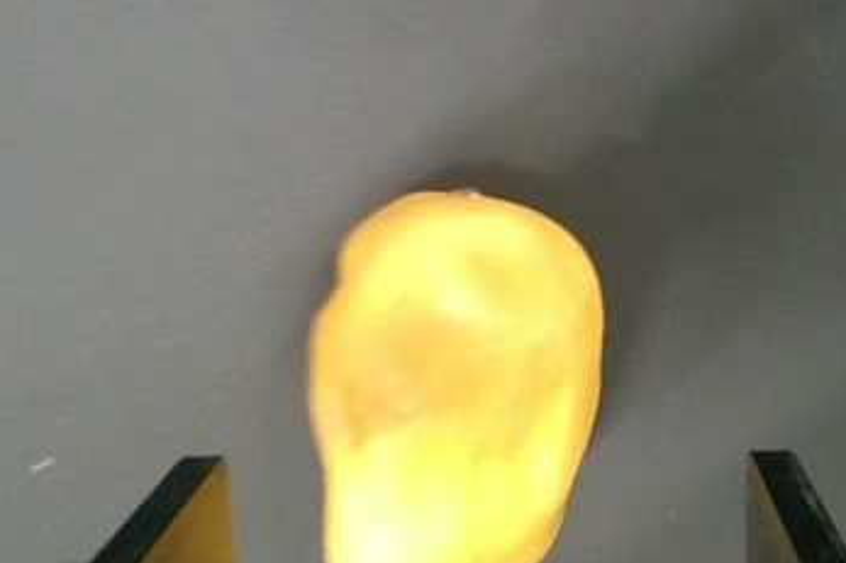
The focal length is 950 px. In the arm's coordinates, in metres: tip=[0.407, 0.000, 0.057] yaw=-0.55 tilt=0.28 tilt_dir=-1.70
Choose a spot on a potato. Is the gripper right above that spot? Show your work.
Potato: at (462, 405)
Where the gripper would land: (486, 457)
Error right in the image ≈ -0.005 m
Error up in the image ≈ 0.011 m
Image right, in the arm's axes = (cos(yaw), sin(yaw)) = (cos(-0.55), sin(-0.55)) = (0.853, -0.523)
Image up, in the arm's axes = (-sin(yaw), cos(yaw)) = (0.523, 0.853)
Move = error right * image right + error up * image up = -0.005 * (0.853, -0.523) + 0.011 * (0.523, 0.853) = (0.001, 0.012) m
Goal = tip + move = (0.407, 0.000) + (0.001, 0.012) = (0.408, 0.012) m
Distance to move = sqrt(0.001^2 + 0.012^2) = 0.012 m
Lined up (within 0.02 m)? 0.012 < 0.02, so yes
